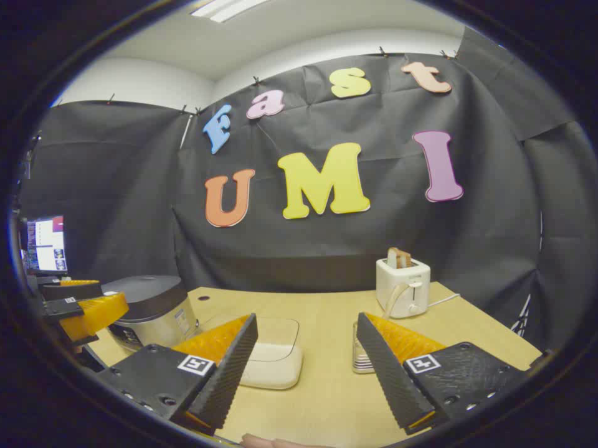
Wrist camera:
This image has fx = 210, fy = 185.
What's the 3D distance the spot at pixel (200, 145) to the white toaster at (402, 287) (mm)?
1353 mm

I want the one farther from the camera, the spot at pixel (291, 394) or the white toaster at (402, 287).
the white toaster at (402, 287)

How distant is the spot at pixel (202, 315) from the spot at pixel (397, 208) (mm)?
832 mm

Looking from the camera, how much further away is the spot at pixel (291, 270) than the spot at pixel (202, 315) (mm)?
211 mm

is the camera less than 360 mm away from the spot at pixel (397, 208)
no

